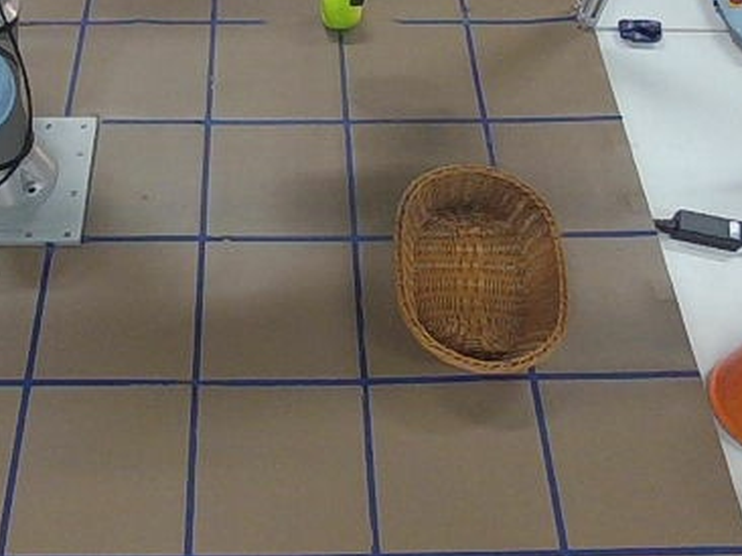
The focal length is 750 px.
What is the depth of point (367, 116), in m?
1.299
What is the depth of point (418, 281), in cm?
111.7
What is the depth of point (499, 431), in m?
1.026
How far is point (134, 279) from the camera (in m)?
1.149
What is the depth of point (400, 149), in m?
1.263
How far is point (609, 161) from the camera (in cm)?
124.9
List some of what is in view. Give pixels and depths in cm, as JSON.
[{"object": "small blue device", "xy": [633, 29], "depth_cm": 149.2}, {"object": "black power adapter", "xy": [716, 232], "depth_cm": 125.3}, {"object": "wicker basket", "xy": [481, 266], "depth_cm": 112.8}]
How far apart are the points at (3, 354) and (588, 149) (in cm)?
99.3
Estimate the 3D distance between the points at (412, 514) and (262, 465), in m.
0.205
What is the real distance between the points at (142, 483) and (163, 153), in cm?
55.4
